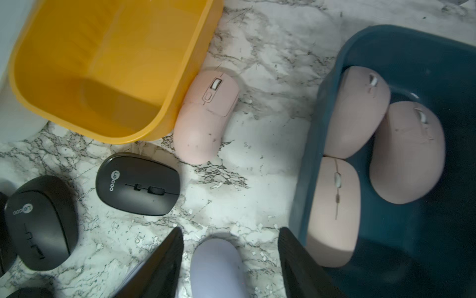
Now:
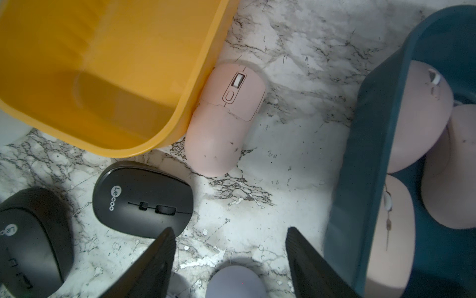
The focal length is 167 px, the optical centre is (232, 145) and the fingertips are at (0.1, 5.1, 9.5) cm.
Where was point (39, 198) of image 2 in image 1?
[50, 183]
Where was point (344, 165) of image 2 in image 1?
[305, 153]
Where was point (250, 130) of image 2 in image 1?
[228, 125]
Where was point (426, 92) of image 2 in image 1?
[363, 92]
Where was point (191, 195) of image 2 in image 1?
[179, 180]
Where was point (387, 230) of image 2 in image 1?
[336, 203]
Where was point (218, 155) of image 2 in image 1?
[199, 145]
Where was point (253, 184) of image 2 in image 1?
[231, 171]
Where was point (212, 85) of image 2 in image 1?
[194, 88]
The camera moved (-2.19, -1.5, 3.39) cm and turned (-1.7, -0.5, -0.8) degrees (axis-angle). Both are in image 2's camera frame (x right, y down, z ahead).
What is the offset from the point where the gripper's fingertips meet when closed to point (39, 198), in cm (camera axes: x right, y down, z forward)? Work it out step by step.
Match in image 1: (50, 183)
Lens distortion: small
With the camera's turn undone = (50, 183) rotated by (1.7, 0.5, 0.8) degrees = (54, 175)
Disparity in y = 175 − 198 = -23 px
Pixels from centre = 175 − 145 = 30 px
Depth = (focal length × move down − pixels from centre × move ahead) / disparity = (167 × (-1.5) − 30 × 3.39) / (-23) = (-250.5 − 101.7) / (-23) = -352.2 / (-23) = 15.3 cm
Right of the camera ≈ -17.8 cm
Down from the camera ≈ 4.5 cm
From the fingertips = (right, down, depth) − fingertips = (-17.8, 4.5, 15.3) − (0.1, 5.1, 9.5) = (-17.9, -0.6, 5.8) cm
Would closing now pinch that exact spot? no
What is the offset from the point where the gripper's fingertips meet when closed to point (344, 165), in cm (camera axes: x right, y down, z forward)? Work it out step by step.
Match in image 1: (305, 153)
Lens distortion: small
With the camera's turn undone = (305, 153) rotated by (1.7, 0.5, 0.8) degrees = (307, 149)
Disparity in x = 307 − 344 = -37 px
Pixels from centre = 307 − 232 = 75 px
Depth = (focal length × move right − pixels from centre × move ahead) / disparity = (167 × (-2.19) − 75 × 3.39) / (-37) = (-365.73 − 254.25) / (-37) = -619.98 / (-37) = 16.8 cm
Right of the camera = (x − centre x) × depth / focal length = (344 − 232) × 16.8 / 167 = 11.3 cm
Down from the camera = (y − centre y) × depth / focal length = (165 − 145) × 16.8 / 167 = 2.0 cm
From the fingertips = (right, down, depth) − fingertips = (11.3, 2.0, 16.8) − (0.1, 5.1, 9.5) = (11.2, -3.1, 7.3) cm
Would closing now pinch that exact spot? no
